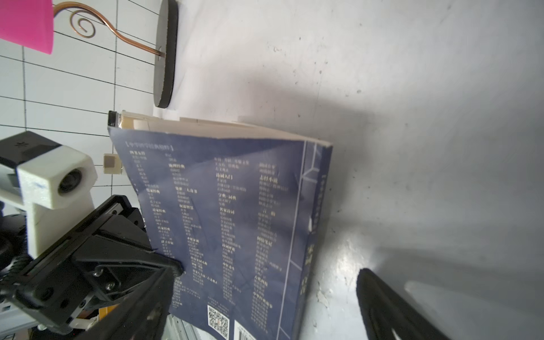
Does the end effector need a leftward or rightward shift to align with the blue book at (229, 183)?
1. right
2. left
2.
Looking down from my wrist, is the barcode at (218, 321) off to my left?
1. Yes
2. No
1.
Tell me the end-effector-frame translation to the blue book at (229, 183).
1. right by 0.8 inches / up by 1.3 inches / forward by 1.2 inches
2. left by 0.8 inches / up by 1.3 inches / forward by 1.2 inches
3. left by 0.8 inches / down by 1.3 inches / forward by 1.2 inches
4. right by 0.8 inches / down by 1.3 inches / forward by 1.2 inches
2.
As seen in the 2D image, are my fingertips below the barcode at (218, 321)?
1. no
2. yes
1.
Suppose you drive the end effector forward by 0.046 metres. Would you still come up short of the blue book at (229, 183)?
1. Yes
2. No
2.
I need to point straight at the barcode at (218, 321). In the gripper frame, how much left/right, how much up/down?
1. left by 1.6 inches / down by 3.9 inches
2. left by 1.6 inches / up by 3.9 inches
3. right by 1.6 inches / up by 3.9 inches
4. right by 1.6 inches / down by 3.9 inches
1.
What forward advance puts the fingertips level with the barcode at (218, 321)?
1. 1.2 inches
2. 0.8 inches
1.
